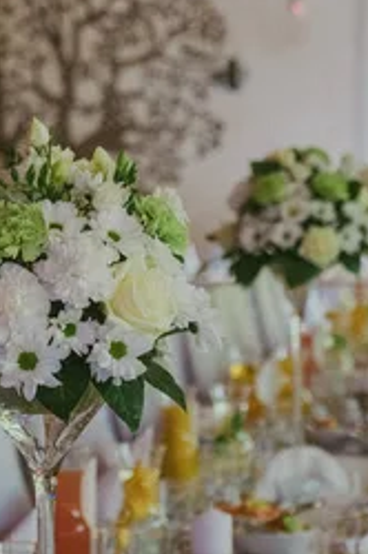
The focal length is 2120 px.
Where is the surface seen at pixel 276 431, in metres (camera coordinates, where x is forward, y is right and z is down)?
(5.43, 0.24, 0.40)

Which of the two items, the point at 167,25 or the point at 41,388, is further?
the point at 167,25

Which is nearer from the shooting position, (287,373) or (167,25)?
(287,373)

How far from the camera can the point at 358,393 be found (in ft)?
19.8

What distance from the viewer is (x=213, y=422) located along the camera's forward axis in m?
5.72

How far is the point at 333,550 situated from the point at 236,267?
1.62 meters

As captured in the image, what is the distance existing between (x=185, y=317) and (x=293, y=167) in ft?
9.45

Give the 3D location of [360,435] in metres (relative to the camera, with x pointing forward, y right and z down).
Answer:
(5.46, 0.45, 0.41)

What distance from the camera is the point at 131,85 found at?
13966mm

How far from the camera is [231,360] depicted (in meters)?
6.96

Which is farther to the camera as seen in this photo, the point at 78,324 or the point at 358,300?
the point at 358,300

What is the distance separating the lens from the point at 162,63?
14.0 m

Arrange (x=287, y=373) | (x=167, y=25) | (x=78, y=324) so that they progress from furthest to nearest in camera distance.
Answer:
1. (x=167, y=25)
2. (x=287, y=373)
3. (x=78, y=324)

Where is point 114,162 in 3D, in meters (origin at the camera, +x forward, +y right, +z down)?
(2.35, -0.08, -0.13)

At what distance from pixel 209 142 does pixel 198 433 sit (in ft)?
28.7

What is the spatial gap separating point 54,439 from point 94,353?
0.16 metres

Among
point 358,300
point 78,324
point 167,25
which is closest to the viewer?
point 78,324

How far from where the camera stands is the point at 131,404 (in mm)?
2229

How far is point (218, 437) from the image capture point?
16.3 ft

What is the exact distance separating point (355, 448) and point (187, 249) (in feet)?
10.1

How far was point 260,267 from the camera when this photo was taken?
5138mm

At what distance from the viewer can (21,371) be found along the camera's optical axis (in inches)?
84.6

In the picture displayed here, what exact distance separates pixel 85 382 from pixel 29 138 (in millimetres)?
294
